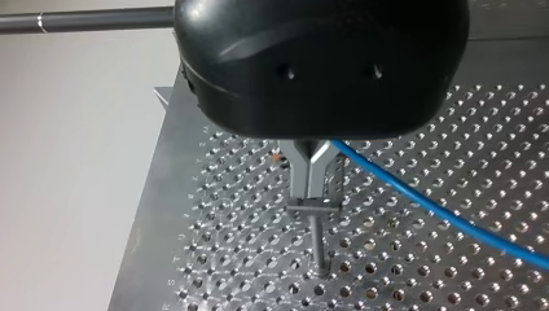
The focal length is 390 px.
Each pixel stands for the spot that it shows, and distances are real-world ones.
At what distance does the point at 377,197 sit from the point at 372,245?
43 mm

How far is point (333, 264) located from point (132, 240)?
179 millimetres

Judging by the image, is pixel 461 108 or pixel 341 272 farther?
pixel 461 108

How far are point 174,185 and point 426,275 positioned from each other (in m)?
0.236

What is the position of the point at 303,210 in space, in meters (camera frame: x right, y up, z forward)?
(0.014, -0.023, 0.215)

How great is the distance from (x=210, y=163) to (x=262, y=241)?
0.098 m

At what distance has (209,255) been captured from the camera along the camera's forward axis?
33.7cm

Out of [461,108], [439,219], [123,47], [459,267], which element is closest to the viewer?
[459,267]

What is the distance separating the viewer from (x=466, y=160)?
0.354 m

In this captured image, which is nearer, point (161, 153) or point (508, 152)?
point (508, 152)

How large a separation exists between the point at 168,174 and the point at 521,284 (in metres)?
0.314

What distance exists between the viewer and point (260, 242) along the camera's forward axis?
338mm

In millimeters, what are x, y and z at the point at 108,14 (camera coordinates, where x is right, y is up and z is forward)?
(-251, 225, 580)

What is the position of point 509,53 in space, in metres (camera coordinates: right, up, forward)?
(0.241, 0.119, 0.413)

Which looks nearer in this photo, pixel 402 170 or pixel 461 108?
pixel 402 170

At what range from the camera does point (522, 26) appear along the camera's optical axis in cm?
43.1

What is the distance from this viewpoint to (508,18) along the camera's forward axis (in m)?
0.439

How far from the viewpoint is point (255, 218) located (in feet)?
1.154

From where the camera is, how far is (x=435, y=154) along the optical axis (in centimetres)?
36.1

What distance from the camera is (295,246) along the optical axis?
0.332 metres

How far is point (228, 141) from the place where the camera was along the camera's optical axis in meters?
0.398

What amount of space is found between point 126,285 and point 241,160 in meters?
0.151

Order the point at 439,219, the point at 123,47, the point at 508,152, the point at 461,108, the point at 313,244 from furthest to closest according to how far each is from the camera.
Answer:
the point at 123,47
the point at 461,108
the point at 508,152
the point at 439,219
the point at 313,244
